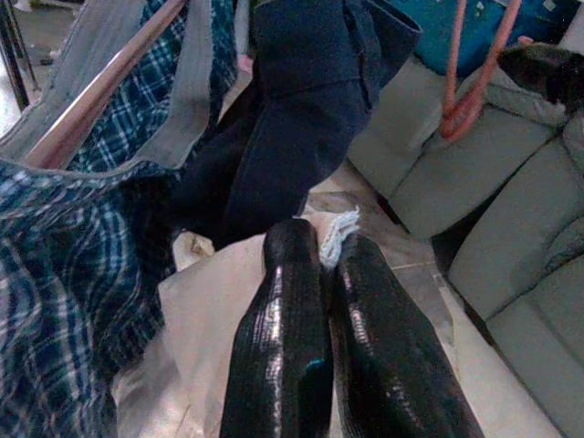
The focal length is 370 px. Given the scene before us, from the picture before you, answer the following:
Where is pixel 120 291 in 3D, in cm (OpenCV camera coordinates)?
(-9.8, 4.1, 20.6)

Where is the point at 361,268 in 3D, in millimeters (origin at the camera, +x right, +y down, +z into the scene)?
(13, 10, 73)

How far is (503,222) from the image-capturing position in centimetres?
85.4

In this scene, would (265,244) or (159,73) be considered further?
(159,73)

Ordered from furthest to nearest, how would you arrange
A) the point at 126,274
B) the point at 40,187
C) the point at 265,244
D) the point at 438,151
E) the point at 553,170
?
the point at 438,151
the point at 553,170
the point at 126,274
the point at 40,187
the point at 265,244

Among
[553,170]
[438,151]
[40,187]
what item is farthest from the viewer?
[438,151]

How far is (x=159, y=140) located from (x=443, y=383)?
21.2cm

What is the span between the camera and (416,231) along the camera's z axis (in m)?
1.075

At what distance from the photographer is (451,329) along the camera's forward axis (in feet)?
3.175

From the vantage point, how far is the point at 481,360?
93.4cm

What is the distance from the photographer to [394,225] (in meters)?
1.169

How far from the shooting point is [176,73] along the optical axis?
243mm

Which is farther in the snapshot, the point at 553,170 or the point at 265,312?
the point at 553,170

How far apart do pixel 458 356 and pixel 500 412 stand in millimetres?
144

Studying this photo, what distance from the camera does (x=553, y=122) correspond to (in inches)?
29.61

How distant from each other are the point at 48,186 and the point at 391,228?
1.105 metres

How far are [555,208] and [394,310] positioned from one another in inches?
34.46

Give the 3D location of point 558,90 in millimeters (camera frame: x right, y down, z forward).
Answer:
(179, -87, 251)

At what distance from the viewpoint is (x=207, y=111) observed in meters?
0.255

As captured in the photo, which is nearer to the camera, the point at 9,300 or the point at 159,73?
the point at 9,300

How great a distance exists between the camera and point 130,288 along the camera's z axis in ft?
0.688

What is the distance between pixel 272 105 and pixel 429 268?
1.001 metres

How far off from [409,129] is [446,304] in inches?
19.33
